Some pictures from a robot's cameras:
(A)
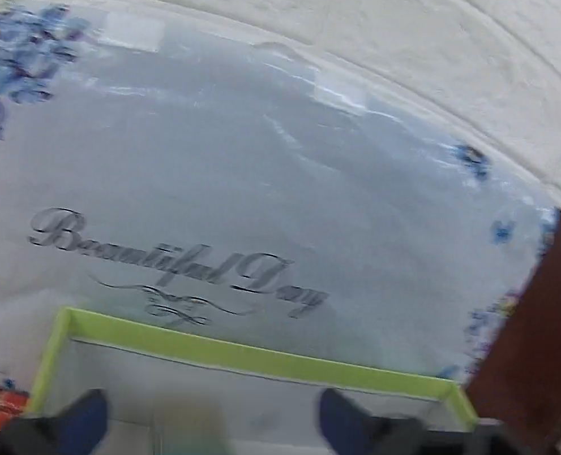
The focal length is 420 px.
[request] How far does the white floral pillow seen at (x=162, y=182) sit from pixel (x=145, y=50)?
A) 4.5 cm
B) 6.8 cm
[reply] B
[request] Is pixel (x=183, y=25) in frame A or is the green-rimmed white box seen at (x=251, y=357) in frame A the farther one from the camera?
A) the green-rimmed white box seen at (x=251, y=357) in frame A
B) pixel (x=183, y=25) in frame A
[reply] A
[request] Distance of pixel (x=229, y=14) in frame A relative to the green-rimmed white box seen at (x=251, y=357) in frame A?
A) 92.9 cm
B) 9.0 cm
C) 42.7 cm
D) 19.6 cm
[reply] D
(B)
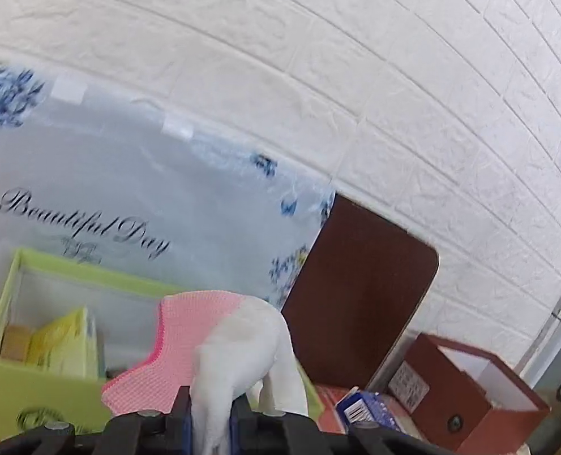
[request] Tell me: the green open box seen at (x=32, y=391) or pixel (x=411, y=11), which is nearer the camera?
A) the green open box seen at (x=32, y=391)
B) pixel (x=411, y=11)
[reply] A
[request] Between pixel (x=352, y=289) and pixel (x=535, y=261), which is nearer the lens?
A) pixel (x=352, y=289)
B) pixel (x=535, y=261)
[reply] A
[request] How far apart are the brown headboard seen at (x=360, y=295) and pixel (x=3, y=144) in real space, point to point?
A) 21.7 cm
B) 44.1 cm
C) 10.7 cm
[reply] B
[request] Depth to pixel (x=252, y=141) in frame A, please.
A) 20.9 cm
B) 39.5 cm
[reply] A
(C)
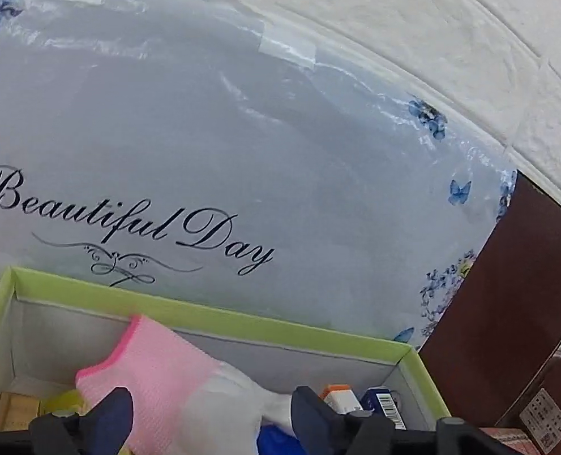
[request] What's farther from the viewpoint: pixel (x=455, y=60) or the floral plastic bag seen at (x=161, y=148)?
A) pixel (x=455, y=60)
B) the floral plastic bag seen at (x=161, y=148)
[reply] A
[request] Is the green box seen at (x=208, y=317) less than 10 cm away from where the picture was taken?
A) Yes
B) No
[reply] B
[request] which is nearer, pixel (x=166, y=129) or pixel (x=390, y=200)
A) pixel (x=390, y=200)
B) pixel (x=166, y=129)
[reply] B
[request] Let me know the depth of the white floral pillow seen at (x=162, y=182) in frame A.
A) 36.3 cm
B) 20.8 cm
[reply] B
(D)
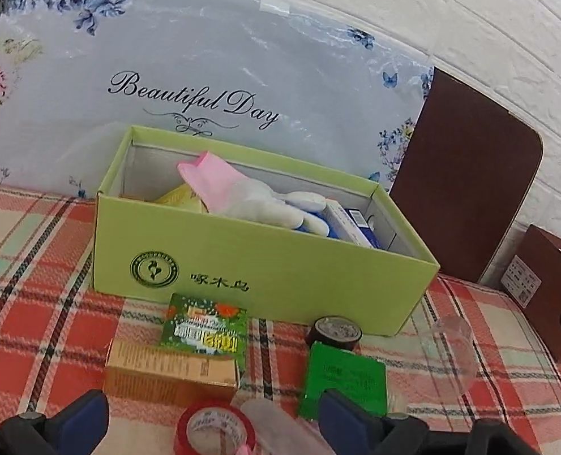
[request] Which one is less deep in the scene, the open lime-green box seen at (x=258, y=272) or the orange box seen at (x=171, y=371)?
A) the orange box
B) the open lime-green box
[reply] A
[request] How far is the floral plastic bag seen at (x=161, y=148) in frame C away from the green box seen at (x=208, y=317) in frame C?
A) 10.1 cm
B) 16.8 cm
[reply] A
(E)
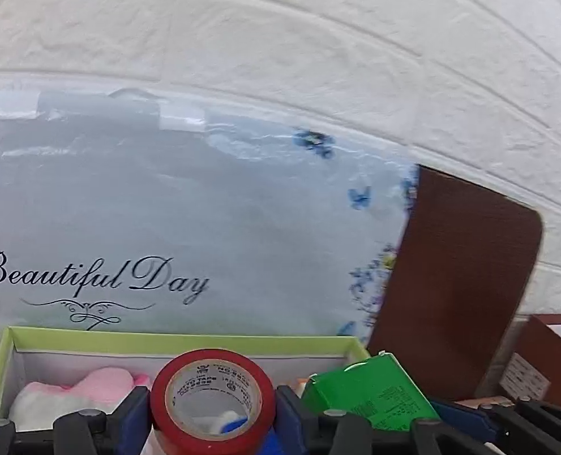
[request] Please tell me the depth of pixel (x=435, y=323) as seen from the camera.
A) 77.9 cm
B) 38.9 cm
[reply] B
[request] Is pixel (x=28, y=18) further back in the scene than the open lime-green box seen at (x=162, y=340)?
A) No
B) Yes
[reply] A
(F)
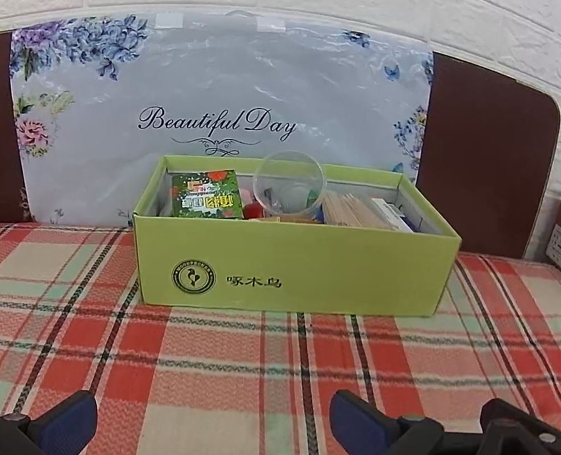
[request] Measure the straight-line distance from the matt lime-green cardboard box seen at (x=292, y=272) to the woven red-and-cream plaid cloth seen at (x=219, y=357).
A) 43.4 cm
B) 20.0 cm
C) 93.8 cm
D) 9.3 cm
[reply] D
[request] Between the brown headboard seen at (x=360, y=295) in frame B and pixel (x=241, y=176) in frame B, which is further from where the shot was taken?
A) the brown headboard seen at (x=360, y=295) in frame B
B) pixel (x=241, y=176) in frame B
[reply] A
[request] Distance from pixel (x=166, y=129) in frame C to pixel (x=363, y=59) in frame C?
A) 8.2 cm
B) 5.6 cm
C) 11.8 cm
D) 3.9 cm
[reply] C
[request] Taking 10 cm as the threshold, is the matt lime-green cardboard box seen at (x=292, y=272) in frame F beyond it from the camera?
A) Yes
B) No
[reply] A
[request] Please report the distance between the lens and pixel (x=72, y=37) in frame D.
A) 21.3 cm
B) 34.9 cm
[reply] B
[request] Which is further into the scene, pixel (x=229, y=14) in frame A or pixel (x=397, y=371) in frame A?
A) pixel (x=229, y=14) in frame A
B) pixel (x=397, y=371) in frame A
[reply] B
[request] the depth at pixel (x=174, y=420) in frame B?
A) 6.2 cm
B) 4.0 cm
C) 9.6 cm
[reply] C
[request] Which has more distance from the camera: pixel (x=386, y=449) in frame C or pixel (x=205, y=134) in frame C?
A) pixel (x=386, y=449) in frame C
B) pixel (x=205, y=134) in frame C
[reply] B
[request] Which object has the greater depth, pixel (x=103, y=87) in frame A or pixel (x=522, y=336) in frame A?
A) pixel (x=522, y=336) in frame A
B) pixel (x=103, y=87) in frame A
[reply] A
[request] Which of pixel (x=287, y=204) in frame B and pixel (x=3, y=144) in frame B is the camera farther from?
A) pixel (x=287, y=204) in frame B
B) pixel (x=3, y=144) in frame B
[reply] A
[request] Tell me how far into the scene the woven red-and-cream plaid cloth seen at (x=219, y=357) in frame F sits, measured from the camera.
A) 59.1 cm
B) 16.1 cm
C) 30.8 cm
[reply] C
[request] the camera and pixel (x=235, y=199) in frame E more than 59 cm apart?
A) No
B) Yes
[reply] A
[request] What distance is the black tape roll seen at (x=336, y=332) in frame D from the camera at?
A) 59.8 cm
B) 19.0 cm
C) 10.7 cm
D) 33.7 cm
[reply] D
